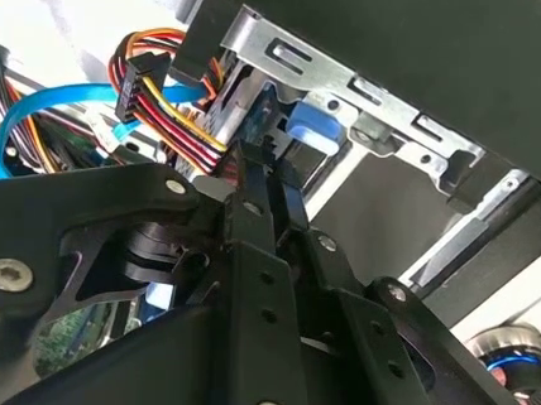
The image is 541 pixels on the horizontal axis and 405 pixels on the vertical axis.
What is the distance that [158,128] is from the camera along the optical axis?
0.525 ft

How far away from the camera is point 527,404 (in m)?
0.426

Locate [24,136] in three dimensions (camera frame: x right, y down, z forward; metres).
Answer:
(-0.126, -0.034, 0.245)

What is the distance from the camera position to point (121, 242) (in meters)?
0.107

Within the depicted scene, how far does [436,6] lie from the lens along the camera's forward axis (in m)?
0.121

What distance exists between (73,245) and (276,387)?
45mm

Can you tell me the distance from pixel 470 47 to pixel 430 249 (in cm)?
7.1

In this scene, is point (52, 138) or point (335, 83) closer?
point (335, 83)

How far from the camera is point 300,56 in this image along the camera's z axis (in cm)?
13.1

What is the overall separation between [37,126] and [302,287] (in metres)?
0.191

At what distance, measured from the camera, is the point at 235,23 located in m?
0.125

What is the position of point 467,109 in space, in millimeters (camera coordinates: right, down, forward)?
(51, -25, 136)

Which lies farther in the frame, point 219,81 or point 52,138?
point 52,138

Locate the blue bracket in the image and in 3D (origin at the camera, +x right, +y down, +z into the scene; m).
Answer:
[309,131], at (0.011, -0.021, 0.149)

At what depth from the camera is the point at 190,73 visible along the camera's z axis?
130mm

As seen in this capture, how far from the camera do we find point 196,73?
13.1 cm

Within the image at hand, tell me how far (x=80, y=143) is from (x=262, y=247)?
18.9 cm

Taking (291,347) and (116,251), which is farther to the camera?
(116,251)
